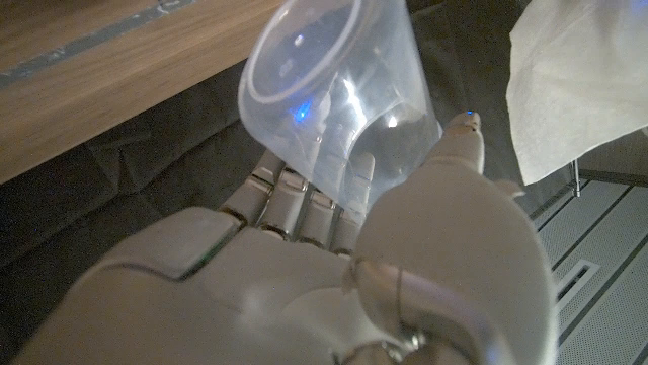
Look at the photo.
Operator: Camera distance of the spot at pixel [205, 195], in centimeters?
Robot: 45.9 centimeters.
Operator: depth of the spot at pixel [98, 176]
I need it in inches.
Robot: 15.6 inches.
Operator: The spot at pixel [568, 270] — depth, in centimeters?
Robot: 121.5 centimeters.
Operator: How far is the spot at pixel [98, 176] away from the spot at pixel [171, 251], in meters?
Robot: 0.496 meters.
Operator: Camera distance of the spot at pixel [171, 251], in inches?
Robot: 2.4 inches.
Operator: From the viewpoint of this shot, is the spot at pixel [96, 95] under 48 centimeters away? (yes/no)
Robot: Yes.
